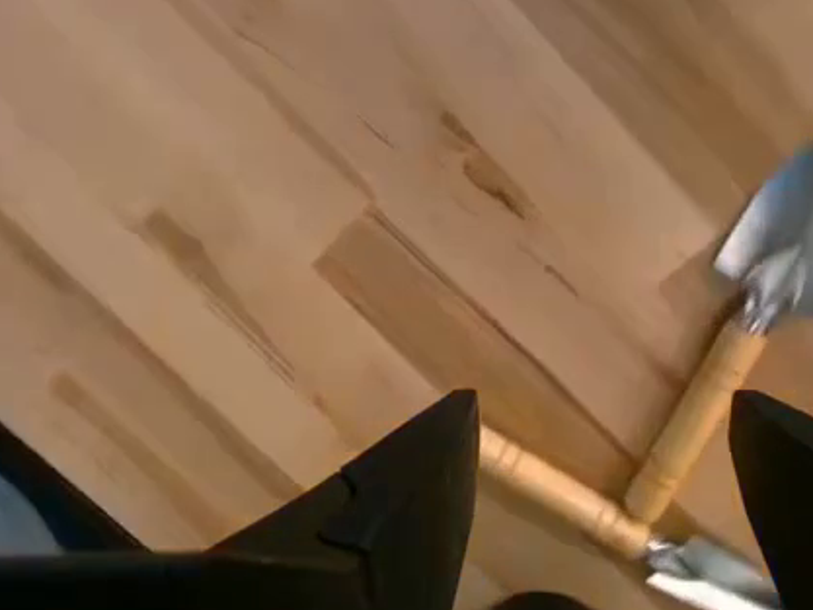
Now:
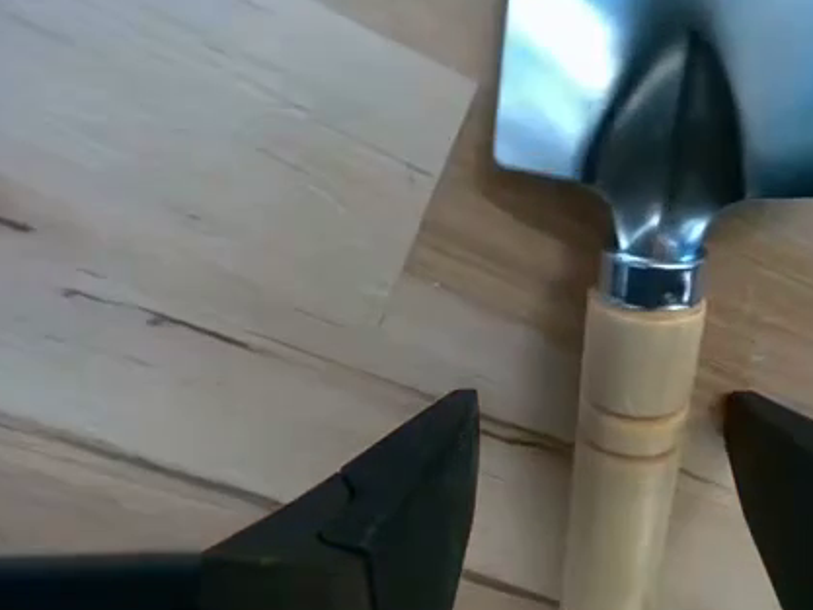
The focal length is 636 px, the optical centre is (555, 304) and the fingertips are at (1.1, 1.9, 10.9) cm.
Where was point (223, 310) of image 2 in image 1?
[578, 277]
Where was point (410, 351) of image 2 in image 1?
[641, 319]
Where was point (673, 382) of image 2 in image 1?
[746, 362]
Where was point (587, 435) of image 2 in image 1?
[700, 374]
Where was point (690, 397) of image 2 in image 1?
[742, 374]
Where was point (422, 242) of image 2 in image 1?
[666, 281]
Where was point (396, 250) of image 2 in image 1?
[656, 280]
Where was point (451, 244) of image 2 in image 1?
[678, 286]
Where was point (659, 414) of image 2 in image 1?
[739, 371]
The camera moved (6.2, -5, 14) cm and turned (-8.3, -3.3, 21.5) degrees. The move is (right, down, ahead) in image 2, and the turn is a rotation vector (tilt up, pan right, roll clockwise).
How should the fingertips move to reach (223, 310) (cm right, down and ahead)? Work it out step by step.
Same point in image 1: (578, 277)
Lens distortion: small
Corrected for the turn = (578, 277) rotated by (8.3, 3.3, -21.5) degrees = (586, 172)
Disparity in x = 586 - 223 = 363 px
Pixels from centre = 586 - 555 = 31 px
Depth = (focal length * move right - pixels from centre * move ahead) / disparity = (636 * 6.2 - 31 * 14) / 363 = (3943.2 - 434) / 363 = 3509.2 / 363 = 9.7 cm
Right of the camera = (x - centre x) * depth / focal length = (223 - 555) * 9.7 / 636 = -5.1 cm
Down from the camera = (y - centre y) * depth / focal length = (310 - 304) * 9.7 / 636 = 0.1 cm
Offset = (right, down, depth) - fingertips = (-5.1, 0.1, 9.7) - (1.1, 1.9, 10.9) = (-6.2, -1.8, -1.2) cm
Between the fingers? no
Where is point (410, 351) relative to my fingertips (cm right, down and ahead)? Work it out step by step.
Same point in image 1: (641, 319)
Lens distortion: small
Corrected for the turn = (641, 319) rotated by (8.3, 3.3, -21.5) degrees = (661, 188)
Disparity in x = 661 - 410 = 251 px
Pixels from centre = 661 - 555 = 106 px
Depth = (focal length * move right - pixels from centre * move ahead) / disparity = (636 * 6.2 - 106 * 14) / 251 = (3943.2 - 1484) / 251 = 2459.2 / 251 = 9.8 cm
Right of the camera = (x - centre x) * depth / focal length = (410 - 555) * 9.8 / 636 = -2.2 cm
Down from the camera = (y - centre y) * depth / focal length = (351 - 304) * 9.8 / 636 = 0.7 cm
Offset = (right, down, depth) - fingertips = (-2.2, 0.7, 9.8) - (1.1, 1.9, 10.9) = (-3.3, -1.2, -1.1) cm
Between the fingers? maybe
